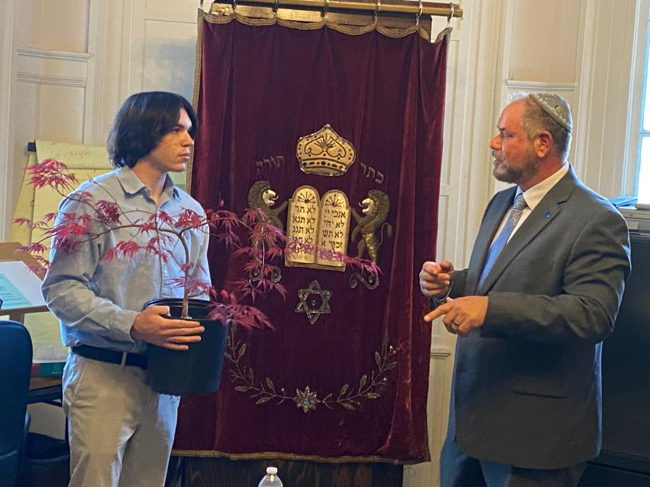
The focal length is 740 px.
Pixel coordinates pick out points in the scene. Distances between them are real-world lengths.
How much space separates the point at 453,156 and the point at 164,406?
180 cm

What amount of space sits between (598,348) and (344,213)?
1.09 metres

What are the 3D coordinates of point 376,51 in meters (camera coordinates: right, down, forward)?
(0.20, -0.73, 2.82)

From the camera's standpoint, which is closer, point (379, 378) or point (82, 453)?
point (82, 453)

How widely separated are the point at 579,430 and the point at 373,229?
45.1 inches

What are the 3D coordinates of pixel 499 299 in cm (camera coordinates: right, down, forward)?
(44, 14, 187)

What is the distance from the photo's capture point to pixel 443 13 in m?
2.78

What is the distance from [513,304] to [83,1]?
2.24 meters

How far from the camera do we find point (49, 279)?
6.42ft

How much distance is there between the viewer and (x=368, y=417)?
287 centimetres

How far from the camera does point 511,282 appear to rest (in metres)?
2.00

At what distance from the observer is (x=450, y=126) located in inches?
128

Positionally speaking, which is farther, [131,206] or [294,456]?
[294,456]

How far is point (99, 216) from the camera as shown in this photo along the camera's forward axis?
191cm

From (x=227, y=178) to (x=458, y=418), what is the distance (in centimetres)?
128

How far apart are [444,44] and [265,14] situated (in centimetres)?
69

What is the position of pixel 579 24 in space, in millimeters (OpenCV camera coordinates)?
(1110, -954, 3236)

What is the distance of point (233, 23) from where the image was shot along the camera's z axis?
9.09ft

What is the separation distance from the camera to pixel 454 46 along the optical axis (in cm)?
325

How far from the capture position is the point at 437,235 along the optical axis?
127 inches
